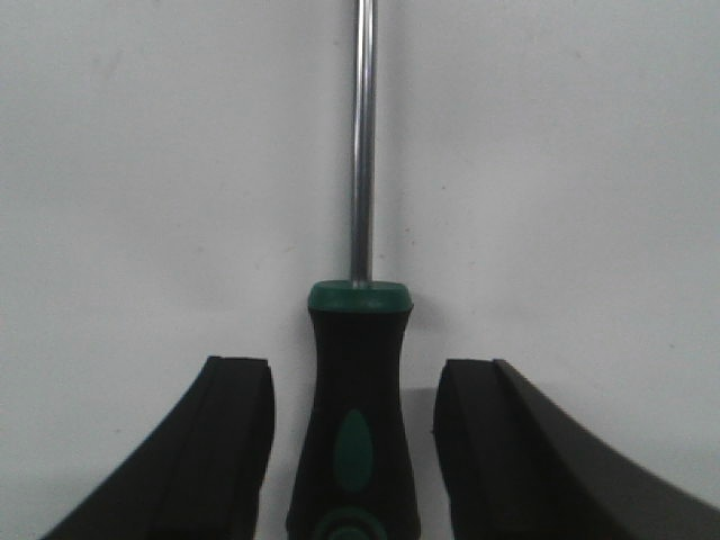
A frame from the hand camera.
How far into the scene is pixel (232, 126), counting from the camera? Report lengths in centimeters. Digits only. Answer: 14.6
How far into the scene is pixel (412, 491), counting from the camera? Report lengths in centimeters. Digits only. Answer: 13.2
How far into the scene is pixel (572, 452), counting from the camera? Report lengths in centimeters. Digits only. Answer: 7.7
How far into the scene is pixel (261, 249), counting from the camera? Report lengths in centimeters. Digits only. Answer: 14.8
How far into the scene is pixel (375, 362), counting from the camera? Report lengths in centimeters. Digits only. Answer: 12.9
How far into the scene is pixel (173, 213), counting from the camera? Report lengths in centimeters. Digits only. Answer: 14.9
